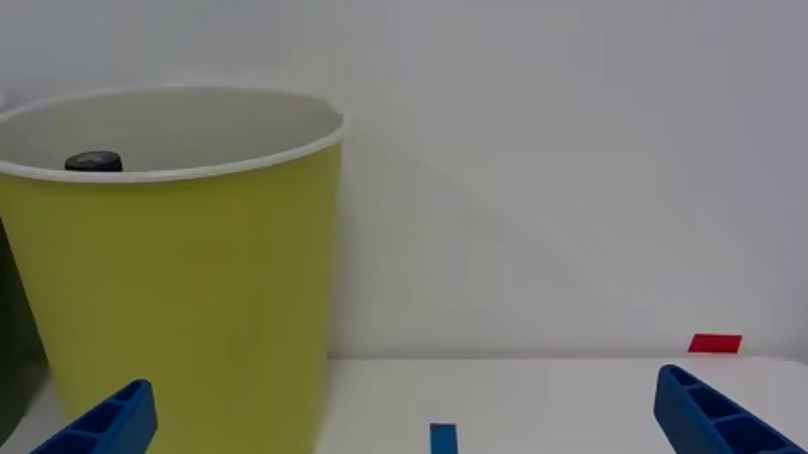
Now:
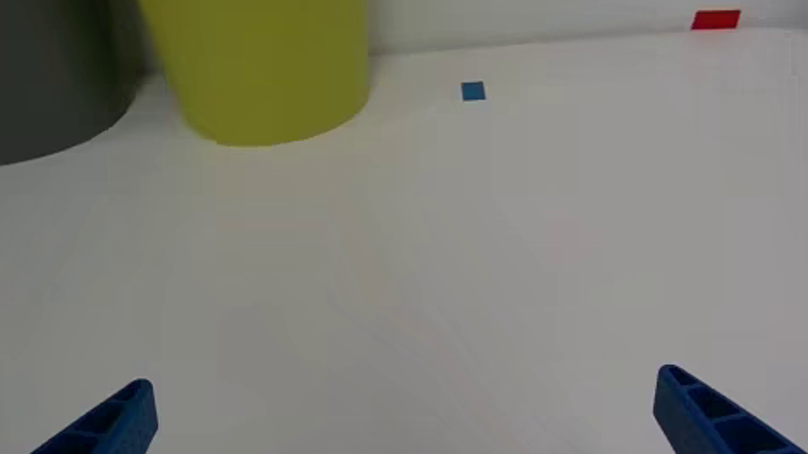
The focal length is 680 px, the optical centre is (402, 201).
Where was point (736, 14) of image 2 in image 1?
[737, 339]
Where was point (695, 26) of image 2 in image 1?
[693, 348]
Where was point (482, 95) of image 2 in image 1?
[454, 450]
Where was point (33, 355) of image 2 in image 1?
out of view
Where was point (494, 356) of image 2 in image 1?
out of view
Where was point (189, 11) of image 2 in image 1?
[102, 377]
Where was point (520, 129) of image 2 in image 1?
out of view
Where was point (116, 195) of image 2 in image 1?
out of view
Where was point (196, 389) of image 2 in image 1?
out of view
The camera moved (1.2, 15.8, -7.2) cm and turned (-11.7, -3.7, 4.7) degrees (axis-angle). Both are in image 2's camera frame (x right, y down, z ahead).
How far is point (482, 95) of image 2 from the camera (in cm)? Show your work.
Same point in image 1: (454, 450)
Lens distortion: small
Corrected for the turn = (454, 450) rotated by (11.7, 3.7, -4.7) degrees = (509, 296)
Parallax in y = 296 - 95 = 201 px
Pixels from centre = 296 - 201 = 95 px
Depth = (focal length * move down - pixels from centre * move ahead) / parallax = (680 * 15.8 - 95 * (-7.2)) / 201 = (10744 - (-684)) / 201 = 11428 / 201 = 56.9 cm
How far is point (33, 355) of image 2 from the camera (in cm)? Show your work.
Same point in image 1: out of view, so can't triangulate
Estimated depth ≈ 33.4 cm
